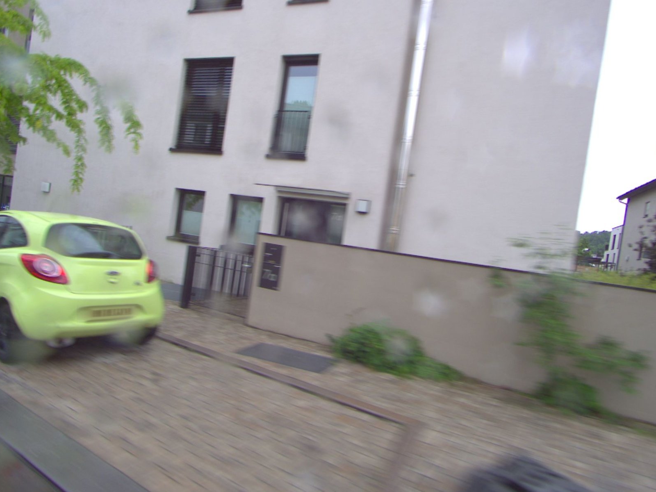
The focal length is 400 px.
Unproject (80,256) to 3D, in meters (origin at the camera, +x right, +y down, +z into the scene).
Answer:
(-2.63, 0.11, 4.28)

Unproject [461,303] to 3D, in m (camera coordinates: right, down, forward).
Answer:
(1.71, 0.70, 5.15)

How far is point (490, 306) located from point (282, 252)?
3.14 meters

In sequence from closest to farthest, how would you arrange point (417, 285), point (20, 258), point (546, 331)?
point (20, 258) → point (546, 331) → point (417, 285)

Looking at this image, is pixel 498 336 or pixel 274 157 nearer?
pixel 498 336

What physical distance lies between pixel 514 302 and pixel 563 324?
581mm

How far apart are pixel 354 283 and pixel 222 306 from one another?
3006 millimetres

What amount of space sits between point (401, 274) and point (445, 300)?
2.23ft

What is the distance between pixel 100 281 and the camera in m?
4.25

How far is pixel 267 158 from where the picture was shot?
955 cm

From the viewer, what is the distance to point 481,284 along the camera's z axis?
5051 millimetres

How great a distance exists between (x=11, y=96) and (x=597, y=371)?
9.70 m

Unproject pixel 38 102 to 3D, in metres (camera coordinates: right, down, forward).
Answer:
(-5.18, -2.48, 7.26)

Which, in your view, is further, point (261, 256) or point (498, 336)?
point (261, 256)

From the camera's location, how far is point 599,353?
440 centimetres

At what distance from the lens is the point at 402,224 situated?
8881 millimetres

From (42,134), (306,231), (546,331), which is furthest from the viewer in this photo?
(306,231)

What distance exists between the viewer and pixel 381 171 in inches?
338

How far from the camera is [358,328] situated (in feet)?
18.7

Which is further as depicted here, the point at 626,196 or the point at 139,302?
the point at 626,196

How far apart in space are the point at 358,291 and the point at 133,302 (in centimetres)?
292

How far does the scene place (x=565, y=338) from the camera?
4.07 m

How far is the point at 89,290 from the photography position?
13.7 ft
